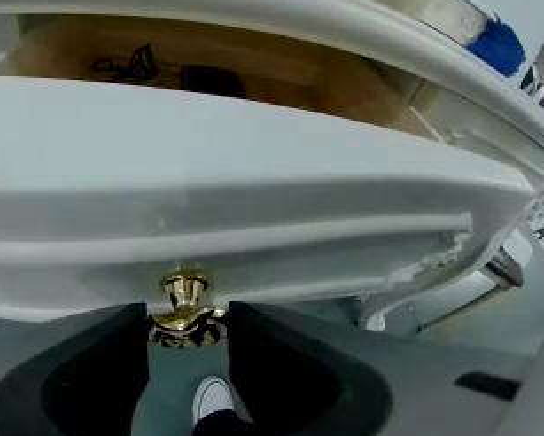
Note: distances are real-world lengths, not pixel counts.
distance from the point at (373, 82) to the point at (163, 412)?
roughly 0.786 metres
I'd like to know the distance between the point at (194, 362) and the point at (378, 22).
roughly 0.761 metres
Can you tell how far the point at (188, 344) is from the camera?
roughly 0.096 metres
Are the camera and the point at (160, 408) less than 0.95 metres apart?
yes
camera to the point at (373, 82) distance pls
roughly 0.240 metres
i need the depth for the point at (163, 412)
roughly 0.578 metres
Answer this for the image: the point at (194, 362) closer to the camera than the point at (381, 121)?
no
